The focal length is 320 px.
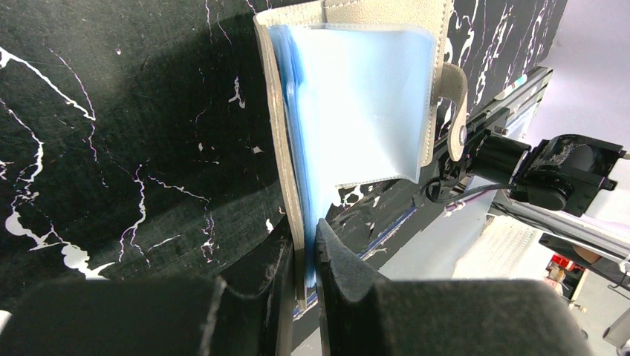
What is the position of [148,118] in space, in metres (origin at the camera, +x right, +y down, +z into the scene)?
(-0.067, -0.026, 0.133)

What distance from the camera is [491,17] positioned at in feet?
1.069

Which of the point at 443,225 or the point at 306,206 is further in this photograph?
the point at 443,225

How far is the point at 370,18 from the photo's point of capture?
0.442 feet

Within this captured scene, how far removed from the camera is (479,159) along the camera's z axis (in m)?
0.428

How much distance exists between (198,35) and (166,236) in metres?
0.098

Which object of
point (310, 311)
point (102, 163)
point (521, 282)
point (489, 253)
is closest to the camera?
point (521, 282)

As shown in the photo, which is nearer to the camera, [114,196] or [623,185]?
[114,196]

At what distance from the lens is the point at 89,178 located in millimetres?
127

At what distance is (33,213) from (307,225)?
10.3 cm

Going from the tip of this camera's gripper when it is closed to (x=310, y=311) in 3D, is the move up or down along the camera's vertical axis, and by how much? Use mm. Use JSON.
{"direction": "down", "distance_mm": 107}

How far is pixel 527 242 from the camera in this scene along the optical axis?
72.3 cm

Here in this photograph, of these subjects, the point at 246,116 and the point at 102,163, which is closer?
the point at 102,163

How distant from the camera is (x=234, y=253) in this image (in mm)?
203

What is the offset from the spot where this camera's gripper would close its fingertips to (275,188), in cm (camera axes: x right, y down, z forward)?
(-1.9, -1.3, 5.6)

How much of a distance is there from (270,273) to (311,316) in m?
0.258

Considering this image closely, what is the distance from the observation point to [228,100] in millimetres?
156

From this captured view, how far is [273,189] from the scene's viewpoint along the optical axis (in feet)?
0.672

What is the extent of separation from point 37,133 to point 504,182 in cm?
46.2

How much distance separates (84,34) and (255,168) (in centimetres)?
10.0

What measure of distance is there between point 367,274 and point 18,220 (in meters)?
0.126

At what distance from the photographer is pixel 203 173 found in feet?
0.536

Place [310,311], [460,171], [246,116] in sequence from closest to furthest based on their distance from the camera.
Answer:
[246,116]
[310,311]
[460,171]

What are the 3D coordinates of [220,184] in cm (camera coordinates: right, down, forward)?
(-4.8, 0.2, 17.3)

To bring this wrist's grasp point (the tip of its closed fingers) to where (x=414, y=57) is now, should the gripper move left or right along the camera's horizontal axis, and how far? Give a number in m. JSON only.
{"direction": "right", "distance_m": 0.047}

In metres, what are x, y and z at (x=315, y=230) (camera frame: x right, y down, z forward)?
(0.002, 0.018, 0.116)

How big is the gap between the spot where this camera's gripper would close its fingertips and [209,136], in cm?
6.1
